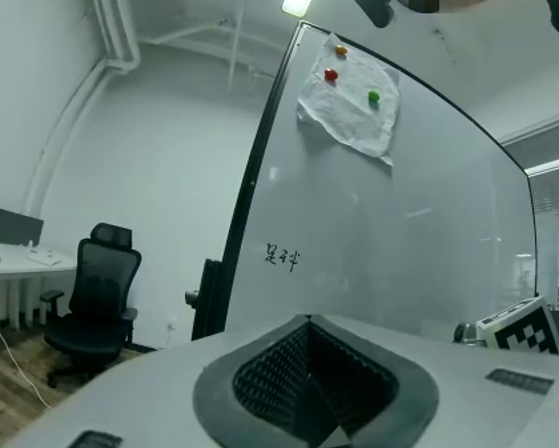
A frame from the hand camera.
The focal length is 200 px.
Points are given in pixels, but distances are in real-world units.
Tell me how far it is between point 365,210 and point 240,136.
Approximately 209.3 centimetres.

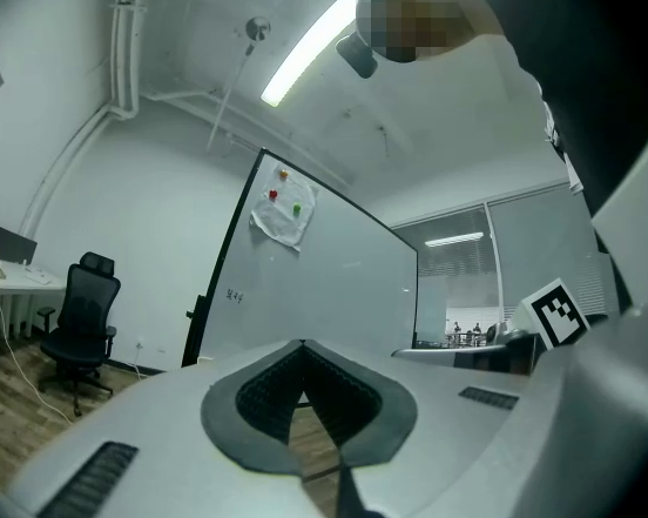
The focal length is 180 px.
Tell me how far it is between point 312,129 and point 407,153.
Approximately 149.2 centimetres.

